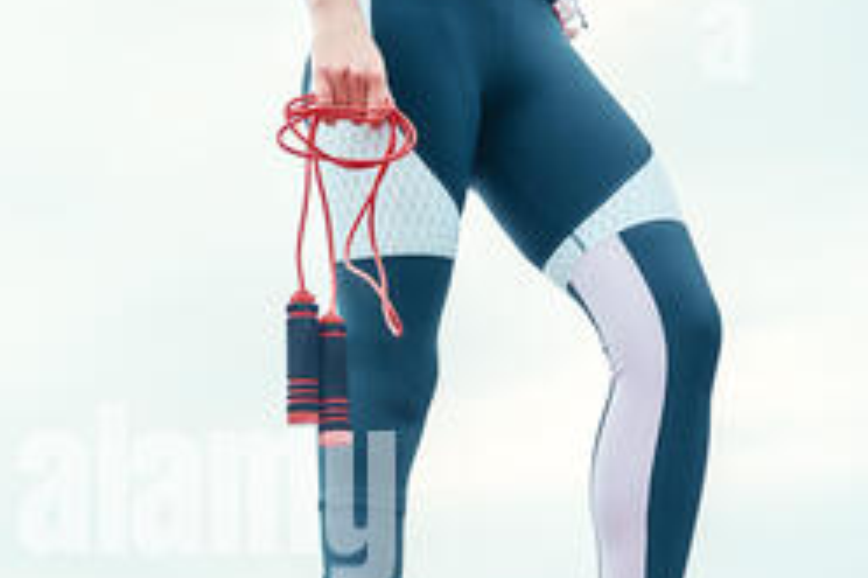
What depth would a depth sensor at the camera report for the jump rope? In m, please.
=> Roughly 1.7 m.
